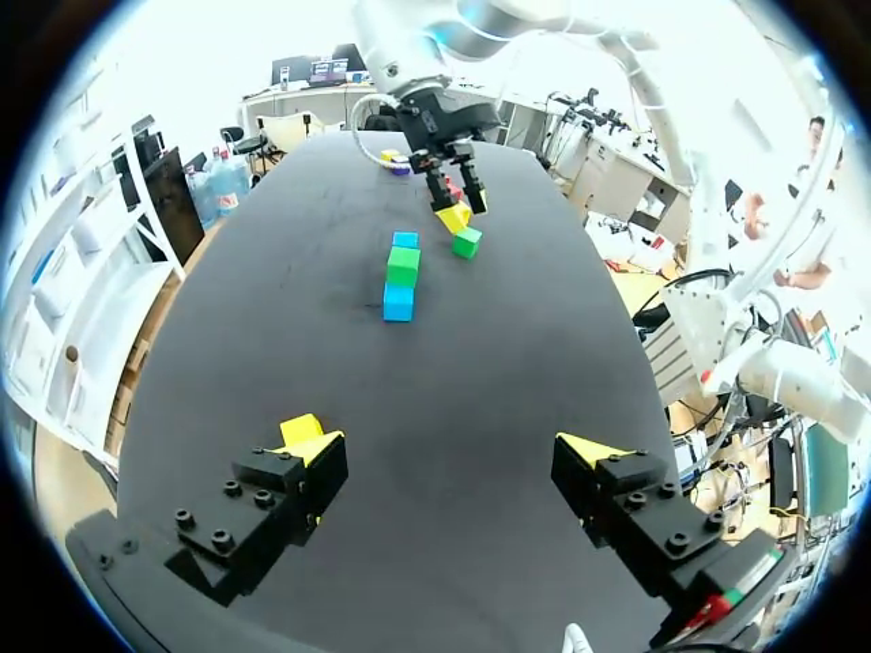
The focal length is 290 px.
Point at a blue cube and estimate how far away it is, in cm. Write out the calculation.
Pixel: (398, 295)
Edges: (398, 286), (398, 320)
Size in the image = 320 - 286 = 34 px
Actual size ≈ 3.6 cm
Depth = focal length * actual size / size in the image = 290 * 3.6 / 34 = 30.7 cm
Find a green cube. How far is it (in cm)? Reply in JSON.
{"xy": [403, 261], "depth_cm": 28.0}
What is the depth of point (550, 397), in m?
0.286
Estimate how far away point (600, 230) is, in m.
1.658
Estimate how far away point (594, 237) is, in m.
1.672
